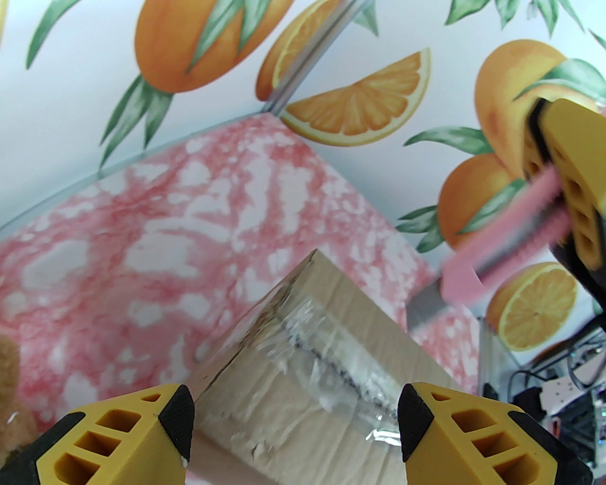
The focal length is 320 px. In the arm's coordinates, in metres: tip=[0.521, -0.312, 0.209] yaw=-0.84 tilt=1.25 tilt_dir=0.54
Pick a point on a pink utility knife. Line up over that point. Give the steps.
Pink utility knife: pixel (497, 251)
Spot straight below the gripper: (234, 409)
Error right in the image ≈ 0.058 m
Error up in the image ≈ 0.035 m
Image right, in the arm's axes = (cos(yaw), sin(yaw)) = (cos(-0.84), sin(-0.84)) = (0.667, -0.745)
Image up, in the arm's axes = (-sin(yaw), cos(yaw)) = (0.745, 0.667)
Move = error right * image right + error up * image up = 0.058 * (0.667, -0.745) + 0.035 * (0.745, 0.667) = (0.065, -0.020) m
Target = tip + move = (0.521, -0.312) + (0.065, -0.020) = (0.586, -0.332) m
Length of the move = sqrt(0.065^2 + (-0.020)^2) = 0.068 m
Lined up before moving (within 0.02 m)? 0.068 >= 0.02, so no
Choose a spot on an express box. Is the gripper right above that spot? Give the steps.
Express box: pixel (322, 370)
Spot straight below the gripper: (234, 409)
Error right in the image ≈ 0.045 m
Error up in the image ≈ 0.024 m
Image right, in the arm's axes = (cos(yaw), sin(yaw)) = (cos(-0.84), sin(-0.84)) = (0.667, -0.745)
Image up, in the arm's axes = (-sin(yaw), cos(yaw)) = (0.745, 0.667)
Move = error right * image right + error up * image up = 0.045 * (0.667, -0.745) + 0.024 * (0.745, 0.667) = (0.048, -0.018) m
Target = tip + move = (0.521, -0.312) + (0.048, -0.018) = (0.569, -0.330) m
Length of the move = sqrt(0.048^2 + (-0.018)^2) = 0.051 m
Lined up (within 0.02 m)? 0.051 >= 0.02, so no
